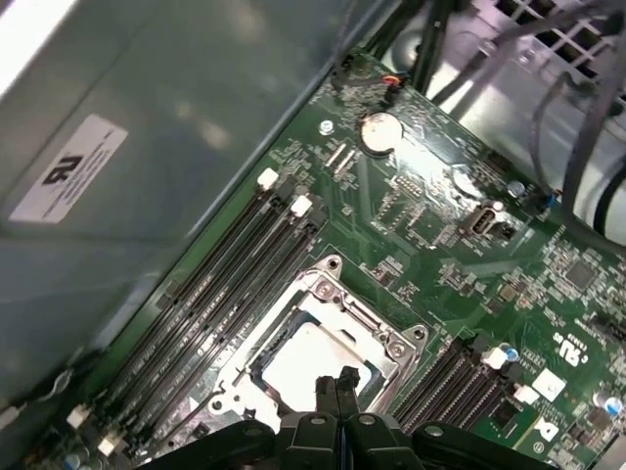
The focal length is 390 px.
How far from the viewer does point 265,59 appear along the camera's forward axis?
0.138m

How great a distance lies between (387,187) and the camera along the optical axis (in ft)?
0.656

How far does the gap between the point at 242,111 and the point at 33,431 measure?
0.194 metres

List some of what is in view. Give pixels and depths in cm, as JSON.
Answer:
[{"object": "cpu", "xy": [298, 365], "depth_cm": 19.2}, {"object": "square metal-framed socket", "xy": [328, 279], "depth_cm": 19.6}]

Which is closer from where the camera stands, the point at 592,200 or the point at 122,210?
the point at 122,210

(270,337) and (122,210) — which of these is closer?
(122,210)

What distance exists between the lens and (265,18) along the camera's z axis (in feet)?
0.390

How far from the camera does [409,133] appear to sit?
20.0cm

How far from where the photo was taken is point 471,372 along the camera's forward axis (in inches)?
7.54

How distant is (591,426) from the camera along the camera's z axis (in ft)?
0.634

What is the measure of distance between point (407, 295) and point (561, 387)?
0.298 feet

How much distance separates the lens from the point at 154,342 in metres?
0.202

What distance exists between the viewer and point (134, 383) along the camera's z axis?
0.201m

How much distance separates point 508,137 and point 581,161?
0.225 ft

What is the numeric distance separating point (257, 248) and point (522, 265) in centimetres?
13.6

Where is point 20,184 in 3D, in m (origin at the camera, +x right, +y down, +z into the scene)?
(-0.061, -0.012, 0.080)

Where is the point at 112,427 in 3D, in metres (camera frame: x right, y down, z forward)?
(-0.099, 0.093, 0.191)

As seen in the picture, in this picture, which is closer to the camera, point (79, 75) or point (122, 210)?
point (79, 75)
